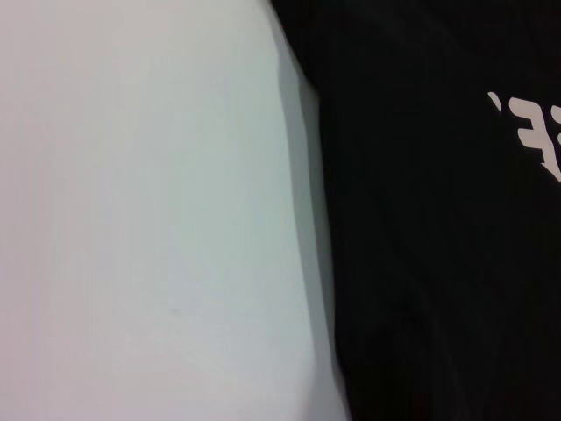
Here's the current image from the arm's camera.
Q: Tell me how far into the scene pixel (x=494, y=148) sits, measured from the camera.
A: Roughly 27.0cm
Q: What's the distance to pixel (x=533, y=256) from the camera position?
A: Roughly 25.6cm
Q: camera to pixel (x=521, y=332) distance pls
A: Roughly 23.4cm
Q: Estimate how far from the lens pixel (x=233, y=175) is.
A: Roughly 20.9cm
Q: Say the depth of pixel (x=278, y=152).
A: Roughly 22.4cm
